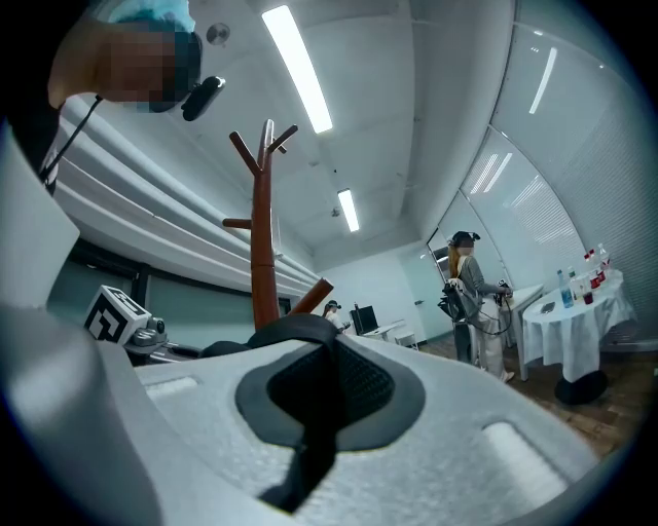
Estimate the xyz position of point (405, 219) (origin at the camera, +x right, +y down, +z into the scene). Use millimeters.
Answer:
(2211, -1170, 4339)

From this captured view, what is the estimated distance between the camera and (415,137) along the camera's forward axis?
215.5 cm

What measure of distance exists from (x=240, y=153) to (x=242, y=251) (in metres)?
1.593

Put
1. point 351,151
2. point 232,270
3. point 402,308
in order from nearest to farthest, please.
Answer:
point 232,270 → point 351,151 → point 402,308

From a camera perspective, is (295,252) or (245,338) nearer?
(245,338)

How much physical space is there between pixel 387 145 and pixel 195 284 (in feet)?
11.414

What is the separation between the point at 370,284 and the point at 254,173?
404.3 cm

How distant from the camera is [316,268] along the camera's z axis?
4.656m

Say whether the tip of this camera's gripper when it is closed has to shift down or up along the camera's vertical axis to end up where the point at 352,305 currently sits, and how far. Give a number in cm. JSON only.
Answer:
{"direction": "down", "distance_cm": 119.7}

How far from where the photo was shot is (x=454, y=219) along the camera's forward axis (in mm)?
2336

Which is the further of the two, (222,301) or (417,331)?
(417,331)

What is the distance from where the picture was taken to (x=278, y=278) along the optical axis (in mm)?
2586

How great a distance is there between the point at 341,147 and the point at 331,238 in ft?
8.652

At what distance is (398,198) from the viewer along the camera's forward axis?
3586mm

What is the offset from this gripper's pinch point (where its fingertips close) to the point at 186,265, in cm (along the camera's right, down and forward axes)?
(-135.6, 1.5, 104.5)

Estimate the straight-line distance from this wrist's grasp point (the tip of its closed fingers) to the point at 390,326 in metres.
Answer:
3.576

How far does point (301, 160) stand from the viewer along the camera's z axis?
2.160 meters

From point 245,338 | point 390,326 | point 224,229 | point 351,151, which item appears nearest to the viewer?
point 224,229

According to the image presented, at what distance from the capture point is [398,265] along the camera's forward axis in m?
3.967

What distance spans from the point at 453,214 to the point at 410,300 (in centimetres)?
224.5

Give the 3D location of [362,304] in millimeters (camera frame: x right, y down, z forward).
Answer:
(798, 1206, 3914)

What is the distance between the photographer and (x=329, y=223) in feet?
12.559

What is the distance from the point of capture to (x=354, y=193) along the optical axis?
3.156 meters

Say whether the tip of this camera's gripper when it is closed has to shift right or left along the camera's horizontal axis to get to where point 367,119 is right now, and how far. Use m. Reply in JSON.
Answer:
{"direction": "right", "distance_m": 0.527}

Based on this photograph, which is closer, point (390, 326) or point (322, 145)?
point (322, 145)

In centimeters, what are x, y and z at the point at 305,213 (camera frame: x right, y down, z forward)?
(-55.7, -97.6, 325.9)

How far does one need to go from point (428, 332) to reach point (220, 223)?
4379 mm
